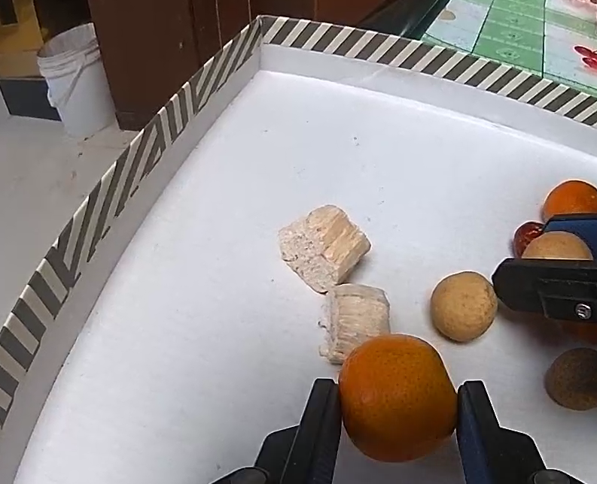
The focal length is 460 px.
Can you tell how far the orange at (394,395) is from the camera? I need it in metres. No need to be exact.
~0.10 m

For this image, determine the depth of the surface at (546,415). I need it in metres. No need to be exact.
~0.13 m

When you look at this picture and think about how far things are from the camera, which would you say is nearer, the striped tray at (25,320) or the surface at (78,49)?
The striped tray at (25,320)

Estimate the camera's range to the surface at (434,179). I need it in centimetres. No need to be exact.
~21 cm

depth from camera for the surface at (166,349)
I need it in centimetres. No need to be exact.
~15 cm

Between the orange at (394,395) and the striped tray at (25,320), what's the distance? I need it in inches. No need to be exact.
~4 in

